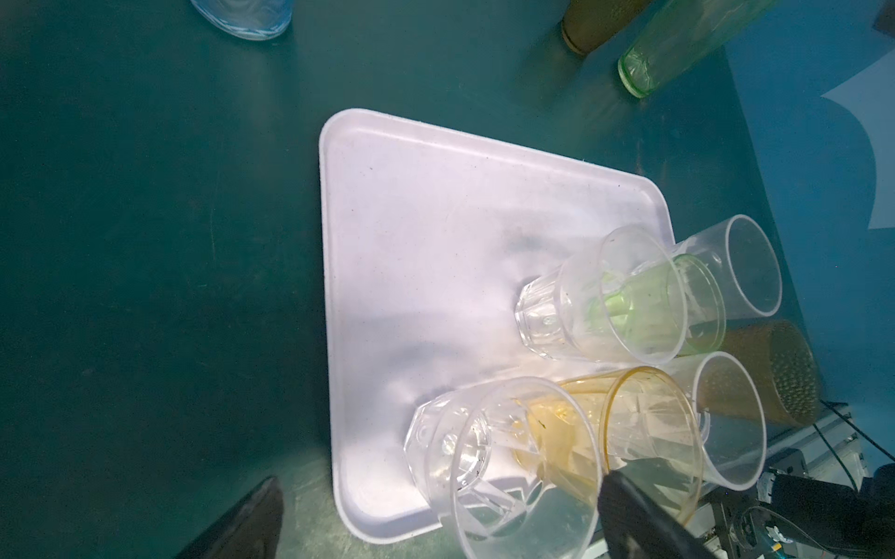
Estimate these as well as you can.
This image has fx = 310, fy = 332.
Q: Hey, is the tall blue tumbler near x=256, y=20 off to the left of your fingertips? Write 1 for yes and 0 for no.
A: 1
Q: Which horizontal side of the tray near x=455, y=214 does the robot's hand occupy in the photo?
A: Left.
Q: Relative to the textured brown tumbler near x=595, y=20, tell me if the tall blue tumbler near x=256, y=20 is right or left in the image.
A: Left.
